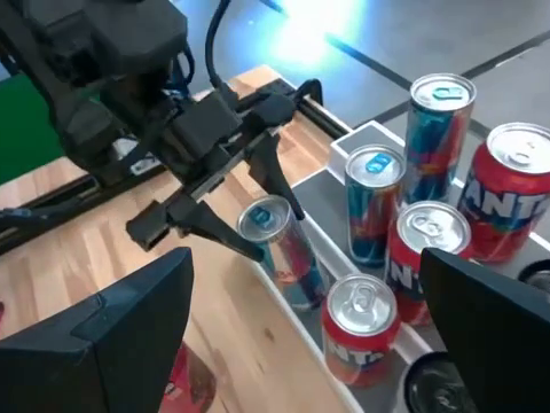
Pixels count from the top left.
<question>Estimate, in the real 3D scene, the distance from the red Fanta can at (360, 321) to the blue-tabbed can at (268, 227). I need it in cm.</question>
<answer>10.5 centimetres</answer>
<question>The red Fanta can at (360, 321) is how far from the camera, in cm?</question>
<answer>28.9 centimetres</answer>
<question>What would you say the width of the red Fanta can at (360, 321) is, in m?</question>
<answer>0.058 metres</answer>
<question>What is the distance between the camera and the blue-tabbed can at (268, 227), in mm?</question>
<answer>317 millimetres</answer>
